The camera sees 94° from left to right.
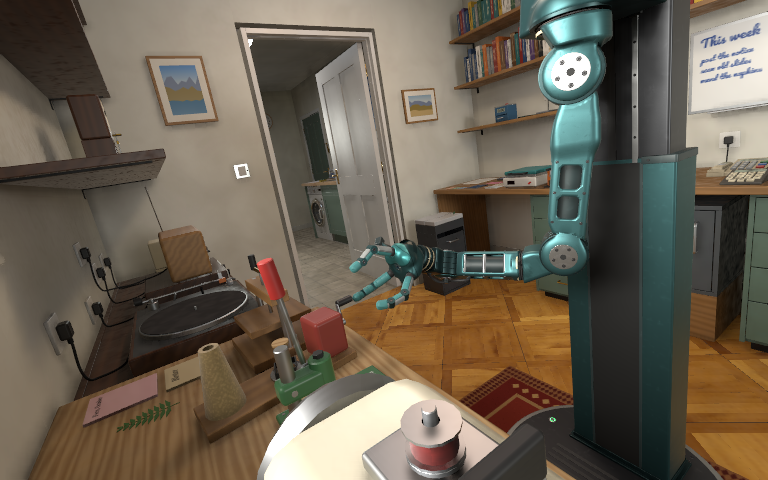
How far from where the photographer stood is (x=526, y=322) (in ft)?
7.28

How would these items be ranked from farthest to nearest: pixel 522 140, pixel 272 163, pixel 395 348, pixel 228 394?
1. pixel 522 140
2. pixel 272 163
3. pixel 395 348
4. pixel 228 394

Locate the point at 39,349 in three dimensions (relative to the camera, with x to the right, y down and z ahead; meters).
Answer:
(-0.719, 0.228, 0.744)

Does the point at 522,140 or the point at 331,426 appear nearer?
the point at 331,426

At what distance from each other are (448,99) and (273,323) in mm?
2827

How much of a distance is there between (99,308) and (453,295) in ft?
7.19

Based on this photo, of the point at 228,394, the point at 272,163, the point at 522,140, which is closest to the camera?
the point at 228,394

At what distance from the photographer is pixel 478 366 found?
1.87 meters

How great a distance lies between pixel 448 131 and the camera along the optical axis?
10.274 ft

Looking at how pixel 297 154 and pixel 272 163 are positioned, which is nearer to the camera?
pixel 272 163

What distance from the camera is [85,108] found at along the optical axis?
130.7 centimetres

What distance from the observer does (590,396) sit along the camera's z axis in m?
0.98

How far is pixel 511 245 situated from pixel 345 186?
66.06 inches

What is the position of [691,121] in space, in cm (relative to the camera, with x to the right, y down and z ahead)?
(174.4, -67.2, 202.4)

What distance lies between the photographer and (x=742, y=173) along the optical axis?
1549 millimetres

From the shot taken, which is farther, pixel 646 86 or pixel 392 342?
pixel 392 342

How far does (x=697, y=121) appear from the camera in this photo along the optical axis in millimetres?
2002

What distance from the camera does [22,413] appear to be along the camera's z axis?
0.60 m

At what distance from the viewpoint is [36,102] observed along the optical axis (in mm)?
1418

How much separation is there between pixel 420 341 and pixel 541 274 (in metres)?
1.55

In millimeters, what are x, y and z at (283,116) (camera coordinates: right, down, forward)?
(-1845, -2268, 6552)

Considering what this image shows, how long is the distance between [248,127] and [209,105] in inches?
9.48

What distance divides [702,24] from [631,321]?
2.02 m
